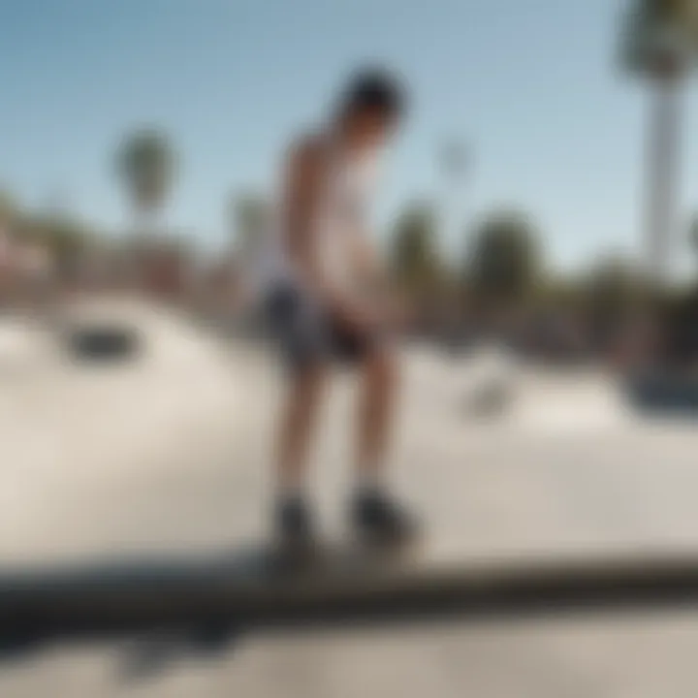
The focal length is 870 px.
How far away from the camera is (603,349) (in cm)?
381

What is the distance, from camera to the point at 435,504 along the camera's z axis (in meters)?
3.21

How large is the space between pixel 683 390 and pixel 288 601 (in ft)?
10.2

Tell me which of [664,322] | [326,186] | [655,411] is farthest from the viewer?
[655,411]

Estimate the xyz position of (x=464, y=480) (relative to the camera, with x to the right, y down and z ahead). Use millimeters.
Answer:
(477, 540, 3584)

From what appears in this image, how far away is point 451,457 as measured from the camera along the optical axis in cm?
389

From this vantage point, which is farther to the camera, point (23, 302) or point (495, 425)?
point (495, 425)

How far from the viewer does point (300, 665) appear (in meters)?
2.16

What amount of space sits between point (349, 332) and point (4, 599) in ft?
4.01

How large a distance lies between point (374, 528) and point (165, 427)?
6.64ft

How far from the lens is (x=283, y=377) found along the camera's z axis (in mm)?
2746

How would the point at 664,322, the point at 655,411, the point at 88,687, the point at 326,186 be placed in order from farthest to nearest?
the point at 655,411
the point at 664,322
the point at 326,186
the point at 88,687

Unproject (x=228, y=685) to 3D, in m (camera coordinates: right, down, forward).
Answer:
(-0.28, 0.79, 2.05)

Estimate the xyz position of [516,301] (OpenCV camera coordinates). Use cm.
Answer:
(66, -19, 342)

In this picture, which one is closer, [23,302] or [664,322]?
[23,302]

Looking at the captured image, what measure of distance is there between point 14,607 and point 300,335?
1.09 m

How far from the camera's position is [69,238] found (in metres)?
2.90

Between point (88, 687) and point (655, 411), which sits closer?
point (88, 687)

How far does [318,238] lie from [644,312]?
5.50 ft

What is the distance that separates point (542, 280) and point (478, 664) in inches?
64.4

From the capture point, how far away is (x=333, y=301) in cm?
258

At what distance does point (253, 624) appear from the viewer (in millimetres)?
2383

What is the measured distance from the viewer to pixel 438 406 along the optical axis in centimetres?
412
